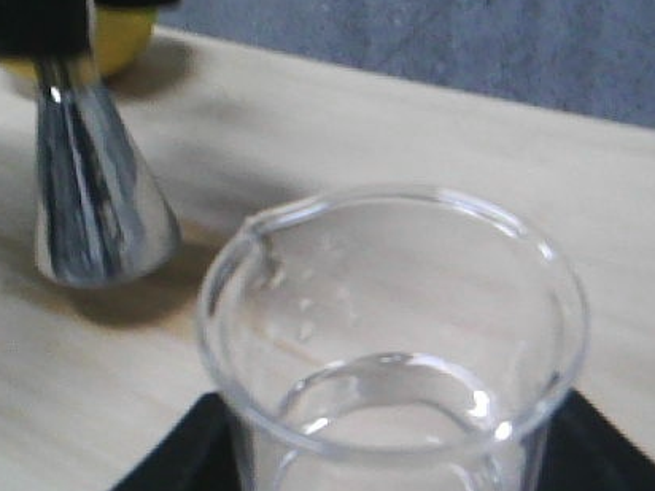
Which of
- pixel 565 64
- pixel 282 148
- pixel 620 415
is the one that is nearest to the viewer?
pixel 620 415

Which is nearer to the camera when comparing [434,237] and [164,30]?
[434,237]

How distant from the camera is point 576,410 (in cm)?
10.2

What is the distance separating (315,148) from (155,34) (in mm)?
135

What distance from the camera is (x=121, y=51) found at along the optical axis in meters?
0.336

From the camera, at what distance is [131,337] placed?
22.0 centimetres

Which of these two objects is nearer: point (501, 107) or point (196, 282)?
point (196, 282)

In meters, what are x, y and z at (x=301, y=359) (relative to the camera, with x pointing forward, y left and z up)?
(0.144, 0.005, -0.021)

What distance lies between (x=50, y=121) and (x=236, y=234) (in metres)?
0.068

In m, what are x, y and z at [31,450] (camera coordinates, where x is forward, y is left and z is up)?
(0.194, 0.070, -0.049)

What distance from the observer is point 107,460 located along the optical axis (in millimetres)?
190

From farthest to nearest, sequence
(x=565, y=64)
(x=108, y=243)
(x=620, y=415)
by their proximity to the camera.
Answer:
1. (x=565, y=64)
2. (x=108, y=243)
3. (x=620, y=415)

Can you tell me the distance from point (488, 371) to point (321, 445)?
0.223ft

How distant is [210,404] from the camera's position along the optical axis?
0.363ft

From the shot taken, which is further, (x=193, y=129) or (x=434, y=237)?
(x=193, y=129)

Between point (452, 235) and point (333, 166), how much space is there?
155mm

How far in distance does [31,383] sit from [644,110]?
26.1cm

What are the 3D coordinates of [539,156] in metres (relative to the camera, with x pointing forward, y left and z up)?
(0.277, -0.077, 0.032)

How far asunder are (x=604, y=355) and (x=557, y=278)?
0.119 feet

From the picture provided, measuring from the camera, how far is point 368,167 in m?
0.281

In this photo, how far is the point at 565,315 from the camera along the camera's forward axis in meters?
0.170

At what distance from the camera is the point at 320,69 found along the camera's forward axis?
1.122 ft

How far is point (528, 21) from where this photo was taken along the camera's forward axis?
1.336 feet
